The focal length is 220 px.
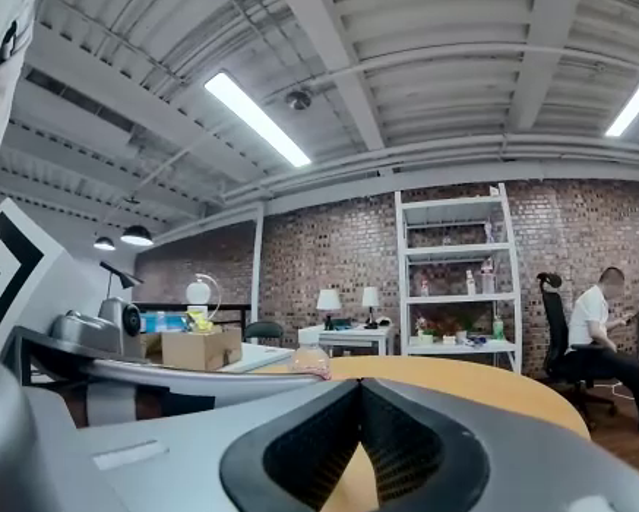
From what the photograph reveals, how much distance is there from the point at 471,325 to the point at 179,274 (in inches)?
207.18

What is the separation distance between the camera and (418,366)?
764 millimetres

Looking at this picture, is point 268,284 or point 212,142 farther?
point 268,284

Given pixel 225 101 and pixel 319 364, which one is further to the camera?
pixel 225 101

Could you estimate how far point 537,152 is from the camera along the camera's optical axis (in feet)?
5.220

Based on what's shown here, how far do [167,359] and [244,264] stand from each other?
2.891 meters

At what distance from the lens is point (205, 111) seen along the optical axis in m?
2.154

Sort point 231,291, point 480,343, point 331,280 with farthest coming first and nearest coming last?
1. point 231,291
2. point 331,280
3. point 480,343

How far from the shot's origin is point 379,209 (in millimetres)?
2659

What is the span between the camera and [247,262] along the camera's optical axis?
3524 mm

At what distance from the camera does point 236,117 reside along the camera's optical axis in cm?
181.1

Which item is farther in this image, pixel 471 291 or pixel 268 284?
pixel 268 284

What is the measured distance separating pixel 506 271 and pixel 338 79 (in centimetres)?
240.3

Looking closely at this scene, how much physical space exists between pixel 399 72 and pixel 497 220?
5.918 ft

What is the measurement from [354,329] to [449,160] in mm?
2099

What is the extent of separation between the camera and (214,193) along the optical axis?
3.928 meters

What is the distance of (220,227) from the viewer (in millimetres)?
4053

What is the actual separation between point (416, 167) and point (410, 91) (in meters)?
0.959

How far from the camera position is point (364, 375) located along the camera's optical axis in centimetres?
74.0

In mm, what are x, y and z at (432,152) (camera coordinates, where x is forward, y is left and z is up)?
(2072, -1174, 1143)

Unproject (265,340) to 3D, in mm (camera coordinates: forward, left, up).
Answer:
(3081, 810, -1205)

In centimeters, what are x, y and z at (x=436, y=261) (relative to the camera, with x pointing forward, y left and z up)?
(219.2, -127.6, -4.5)

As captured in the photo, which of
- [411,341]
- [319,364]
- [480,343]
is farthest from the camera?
[411,341]
